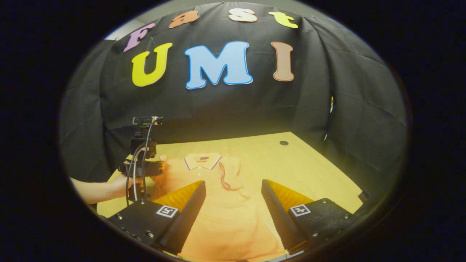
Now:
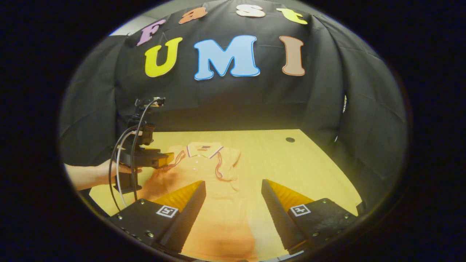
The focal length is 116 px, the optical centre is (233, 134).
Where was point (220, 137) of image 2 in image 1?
[215, 145]
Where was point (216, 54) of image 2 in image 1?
[208, 61]
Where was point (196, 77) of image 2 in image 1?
[188, 86]
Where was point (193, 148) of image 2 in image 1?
[192, 160]
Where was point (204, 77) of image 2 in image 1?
[196, 86]
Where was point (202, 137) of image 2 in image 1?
[197, 147]
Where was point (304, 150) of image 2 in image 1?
[299, 152]
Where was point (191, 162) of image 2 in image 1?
[193, 175]
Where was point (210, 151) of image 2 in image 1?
[210, 162]
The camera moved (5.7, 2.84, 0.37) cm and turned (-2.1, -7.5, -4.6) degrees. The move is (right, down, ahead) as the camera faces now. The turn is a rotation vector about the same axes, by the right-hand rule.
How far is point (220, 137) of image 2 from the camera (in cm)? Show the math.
Same point in image 1: (215, 145)
Lens distortion: small
Corrected for the turn = (215, 145) rotated by (2.1, 7.5, 4.6) degrees = (230, 140)
Parallax in x = 230 - 220 = 10 px
Pixels from centre = 230 - 233 = -3 px
Depth = (focal length * move right - pixels from centre * move ahead) / parallax = (116 * 5.7 - (-3) * 0.37) / 10 = (661.2 - (-1.11)) / 10 = 662.31 / 10 = 66.2 cm
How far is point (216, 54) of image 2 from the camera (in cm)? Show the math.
Same point in image 1: (208, 61)
Lens distortion: too large to triangulate
Depth by eye ≈ 46.9 cm
